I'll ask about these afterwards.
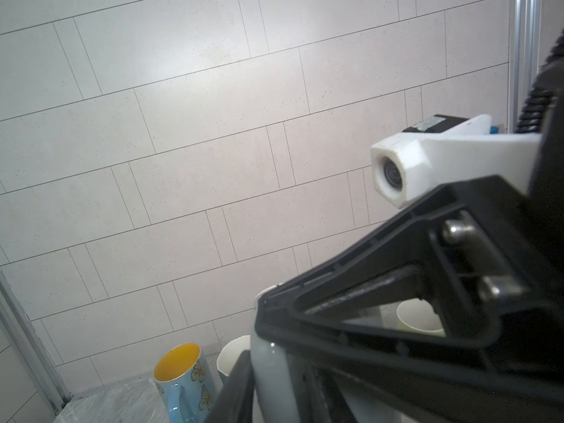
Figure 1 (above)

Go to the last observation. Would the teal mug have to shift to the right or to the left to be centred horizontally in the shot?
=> Right.
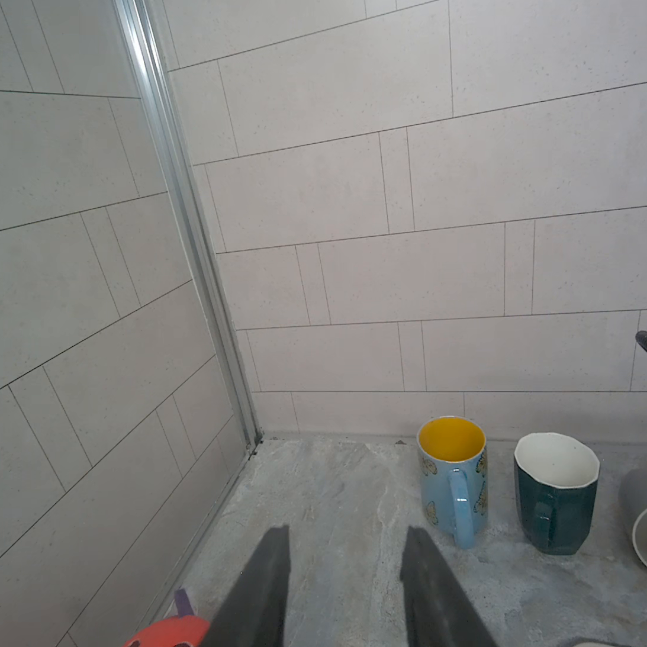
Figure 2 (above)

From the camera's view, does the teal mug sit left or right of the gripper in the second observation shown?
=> Right.
